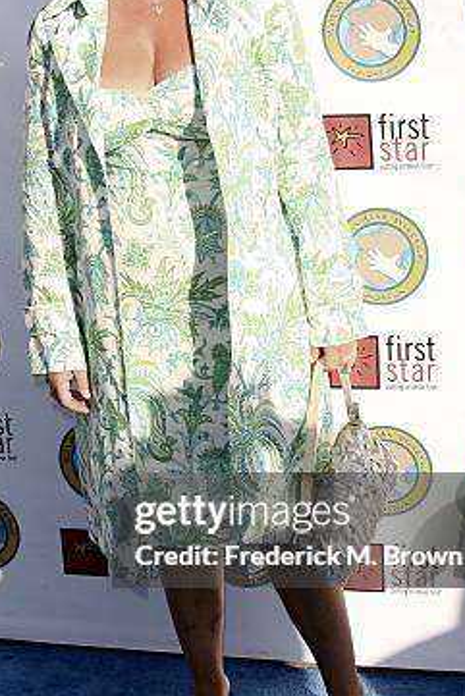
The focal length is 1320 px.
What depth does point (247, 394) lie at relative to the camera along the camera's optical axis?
248 cm

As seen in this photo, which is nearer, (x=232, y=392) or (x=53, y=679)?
(x=232, y=392)

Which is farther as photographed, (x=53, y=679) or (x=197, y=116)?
(x=53, y=679)

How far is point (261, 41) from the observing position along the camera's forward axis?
8.16ft

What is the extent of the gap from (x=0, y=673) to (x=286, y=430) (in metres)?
1.24

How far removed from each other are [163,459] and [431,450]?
780 mm

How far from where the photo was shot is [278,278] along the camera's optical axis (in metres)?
2.52

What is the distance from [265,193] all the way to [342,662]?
1013 mm

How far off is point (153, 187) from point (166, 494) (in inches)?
24.4

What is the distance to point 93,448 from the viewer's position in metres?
2.70

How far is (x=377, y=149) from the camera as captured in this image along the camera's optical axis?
9.62ft

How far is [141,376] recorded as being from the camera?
8.37 ft

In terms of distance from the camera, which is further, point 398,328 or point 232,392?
point 398,328

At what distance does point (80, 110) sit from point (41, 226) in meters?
0.27

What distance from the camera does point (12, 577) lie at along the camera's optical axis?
3.48 meters

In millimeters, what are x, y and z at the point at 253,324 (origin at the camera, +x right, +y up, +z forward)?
(39, 43, 2464)

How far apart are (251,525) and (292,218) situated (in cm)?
60

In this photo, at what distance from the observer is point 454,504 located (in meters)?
3.14

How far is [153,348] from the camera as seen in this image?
8.34 ft

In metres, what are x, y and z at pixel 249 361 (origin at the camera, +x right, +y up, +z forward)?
(0.03, -0.03, 2.47)

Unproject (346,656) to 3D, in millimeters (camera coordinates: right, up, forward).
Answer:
(239, -649, 2791)
